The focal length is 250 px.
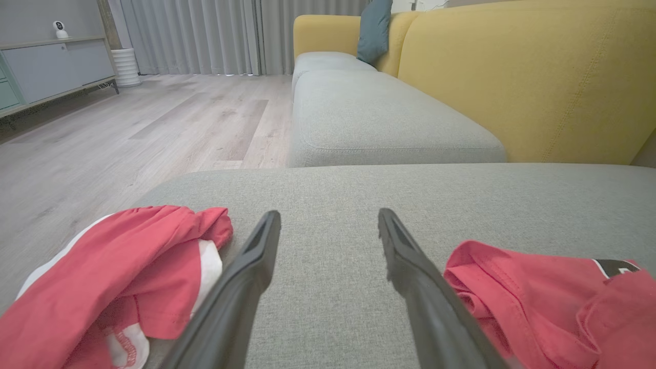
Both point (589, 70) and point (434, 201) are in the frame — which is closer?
point (434, 201)

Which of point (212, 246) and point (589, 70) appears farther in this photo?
point (589, 70)

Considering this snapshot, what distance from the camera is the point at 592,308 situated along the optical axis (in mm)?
157

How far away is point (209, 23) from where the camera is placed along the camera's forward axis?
3.03m

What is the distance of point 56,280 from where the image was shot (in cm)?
18.2

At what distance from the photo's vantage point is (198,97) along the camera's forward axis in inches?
90.26

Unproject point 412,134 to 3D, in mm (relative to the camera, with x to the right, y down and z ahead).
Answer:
(213, -155, 630)

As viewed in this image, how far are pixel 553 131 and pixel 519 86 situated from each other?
0.16 meters

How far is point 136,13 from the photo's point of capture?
2884 millimetres

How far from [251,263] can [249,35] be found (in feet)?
12.42

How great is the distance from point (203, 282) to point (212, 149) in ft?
4.29

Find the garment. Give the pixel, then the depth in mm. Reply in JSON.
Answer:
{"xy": [538, 286], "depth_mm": 170}

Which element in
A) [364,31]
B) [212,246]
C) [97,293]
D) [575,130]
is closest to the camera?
[97,293]

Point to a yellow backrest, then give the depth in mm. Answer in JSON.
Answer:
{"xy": [512, 77], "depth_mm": 673}

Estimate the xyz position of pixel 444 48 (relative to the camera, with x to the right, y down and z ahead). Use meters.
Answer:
(0.474, -0.603, 1.009)

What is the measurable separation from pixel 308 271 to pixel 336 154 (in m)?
0.40

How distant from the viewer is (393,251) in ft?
0.28

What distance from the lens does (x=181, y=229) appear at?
208 millimetres

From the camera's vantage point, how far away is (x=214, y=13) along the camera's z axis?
297.6 centimetres
